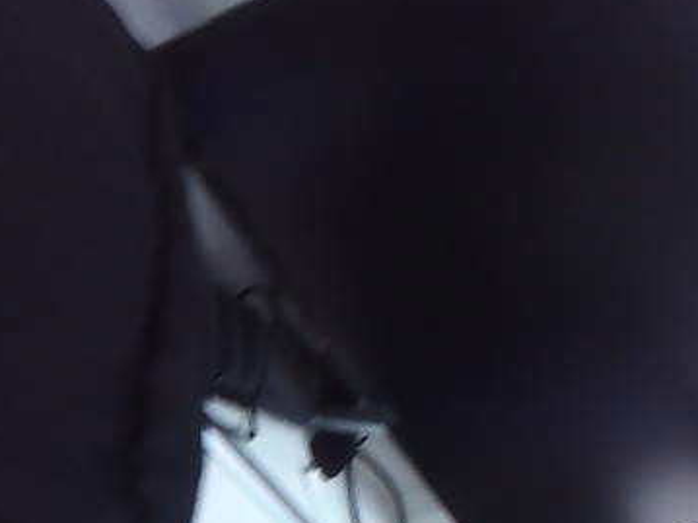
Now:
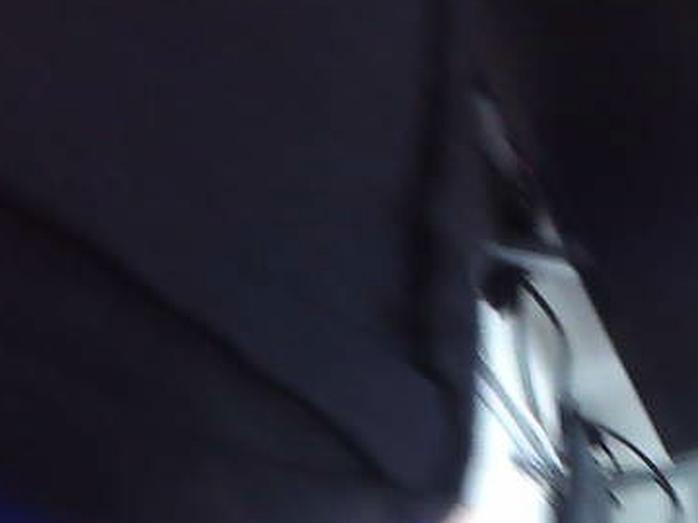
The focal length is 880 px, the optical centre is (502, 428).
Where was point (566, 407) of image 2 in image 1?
out of view
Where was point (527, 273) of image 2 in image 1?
[358, 442]
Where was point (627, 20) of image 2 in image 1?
[385, 219]
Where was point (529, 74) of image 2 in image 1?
[311, 267]
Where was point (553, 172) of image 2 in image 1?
[348, 345]
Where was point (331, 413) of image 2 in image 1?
[7, 522]
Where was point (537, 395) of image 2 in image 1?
out of view
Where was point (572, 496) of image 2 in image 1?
out of view
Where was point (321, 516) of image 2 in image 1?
out of view
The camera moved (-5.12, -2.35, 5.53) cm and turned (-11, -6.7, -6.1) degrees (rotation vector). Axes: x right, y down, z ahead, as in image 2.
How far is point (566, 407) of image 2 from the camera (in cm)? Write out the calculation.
Same point in image 1: out of view, so can't triangulate
Estimated depth ~ 77.7 cm
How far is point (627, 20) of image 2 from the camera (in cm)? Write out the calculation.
Same point in image 1: (385, 219)
Lens distortion: small
With the camera's turn undone = (385, 219) rotated by (11, 6.7, 6.1) degrees = (518, 25)
Shift in x = 518 - 627 = -109 px
Pixels from centre = 518 - 502 = 16 px
Depth = (focal length * move right - pixels from centre * move ahead) / shift = (880 * (-5.12) - 16 * 5.53) / (-109) = (-4505.6 - 88.48) / (-109) = -4594.08 / (-109) = 42.1 cm
